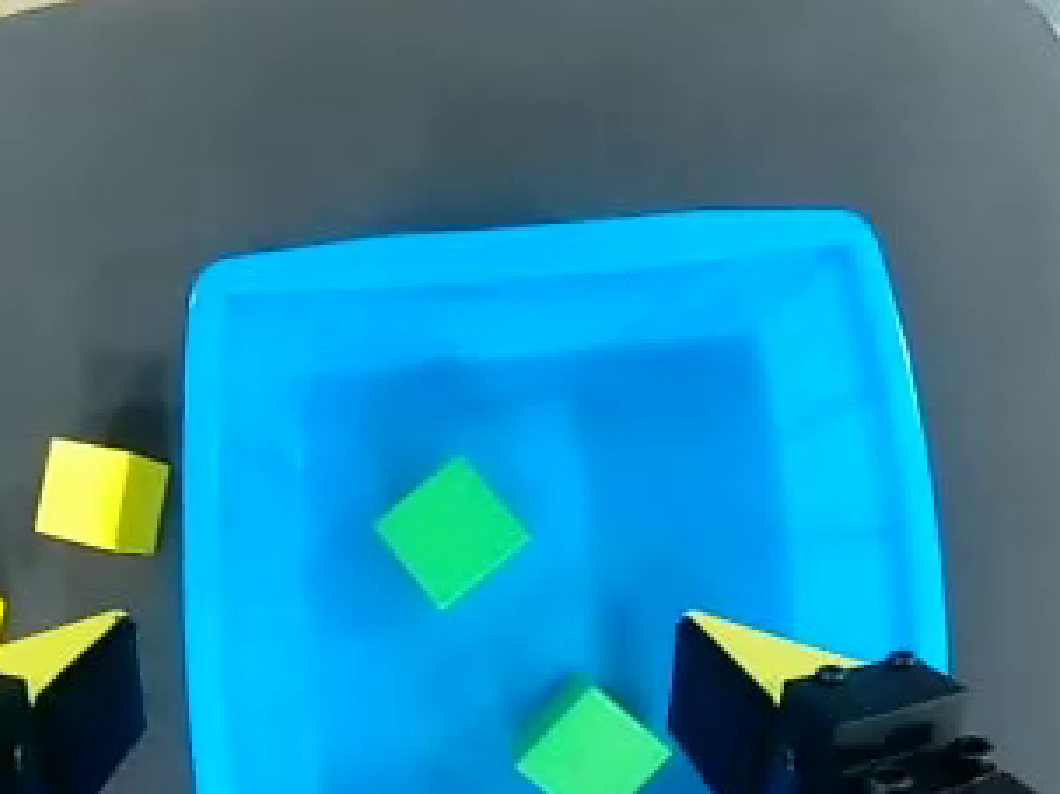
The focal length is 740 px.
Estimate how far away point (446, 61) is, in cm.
26.6
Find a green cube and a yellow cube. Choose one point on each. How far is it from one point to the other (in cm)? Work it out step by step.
Green cube: at (453, 529), depth ≈ 18.3 cm
Yellow cube: at (103, 498), depth ≈ 20.1 cm
Offset in the image plane ≈ 10.3 cm
Depth offset = 20.1 - 18.3 = 1.8 cm
Total distance = √(offset in the image plane² + depth offset²) = √(10.3² + 1.8²) = 10.5 cm
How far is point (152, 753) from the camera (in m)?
0.207
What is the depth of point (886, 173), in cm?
23.8
